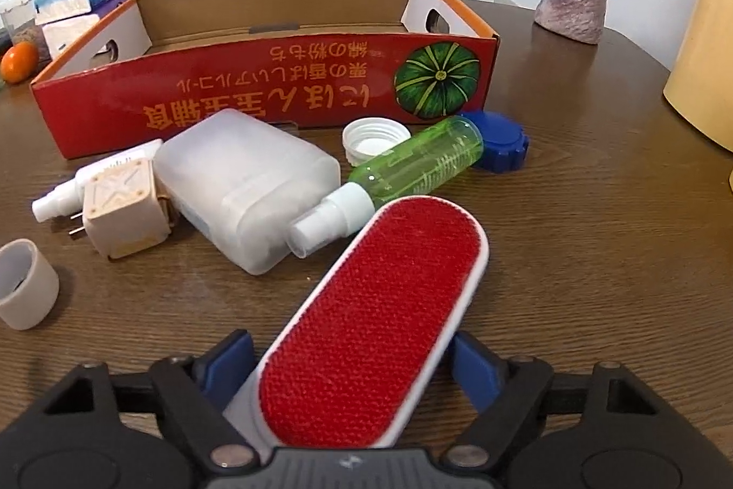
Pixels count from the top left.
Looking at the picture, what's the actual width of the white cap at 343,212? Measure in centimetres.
That'd be about 1.8 centimeters.
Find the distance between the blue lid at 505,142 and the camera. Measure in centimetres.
The blue lid at 505,142 sits about 23.7 centimeters away.
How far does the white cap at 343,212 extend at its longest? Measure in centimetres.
It's about 4.4 centimeters long.
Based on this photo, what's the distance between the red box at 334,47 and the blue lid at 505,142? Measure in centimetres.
Just about 12.2 centimeters.
